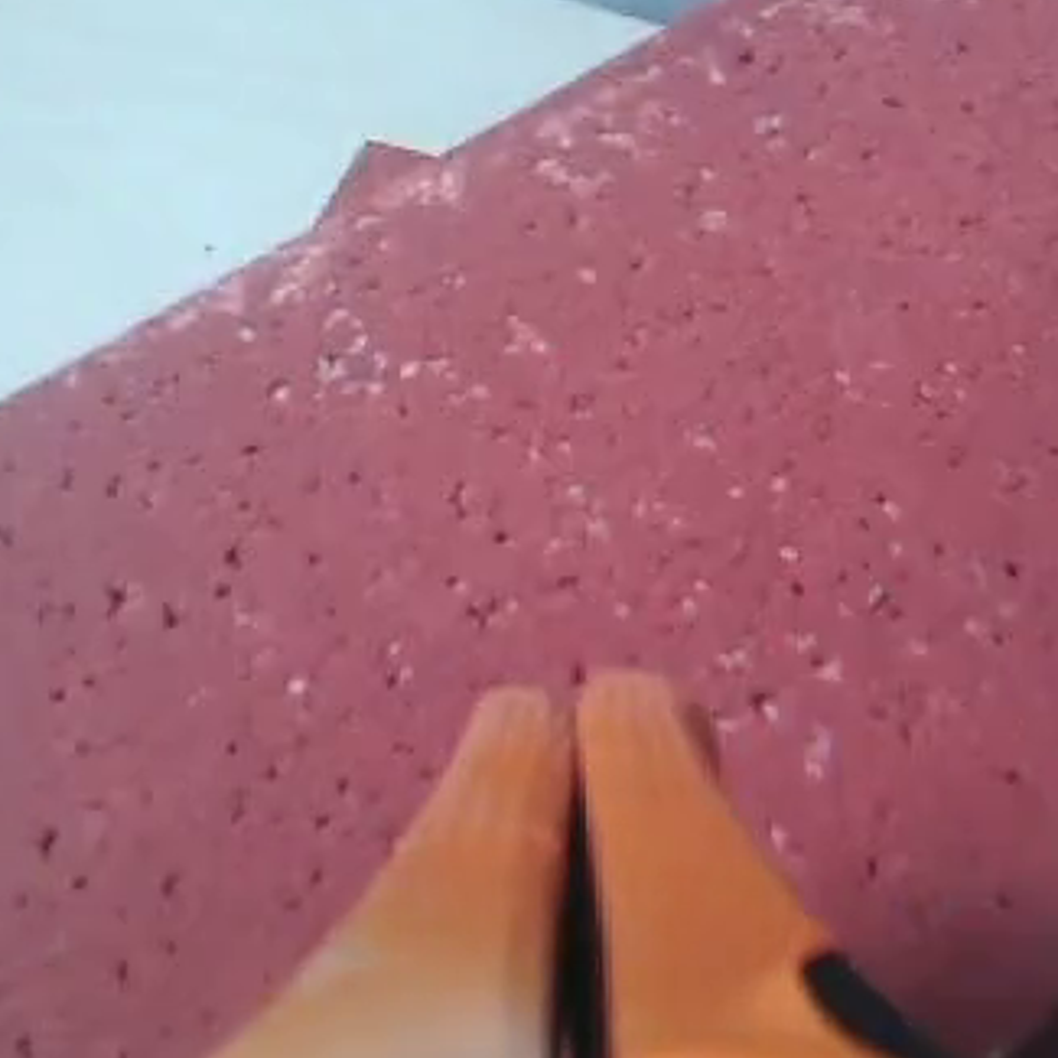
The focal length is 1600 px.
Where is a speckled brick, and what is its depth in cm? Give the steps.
Pixel: (1040, 356)
Edges: (487, 137), (998, 1045)
Apparent size = sqrt((998 - 487)^2 + (1045 - 137)^2) = 1042 px
Actual size: about 11.5 cm
Depth = focal length * actual size / apparent size = 1600 * 11.5 / 1042 = 17.7 cm
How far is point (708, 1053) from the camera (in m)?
0.072
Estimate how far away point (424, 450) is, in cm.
17.7
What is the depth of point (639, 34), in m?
0.348
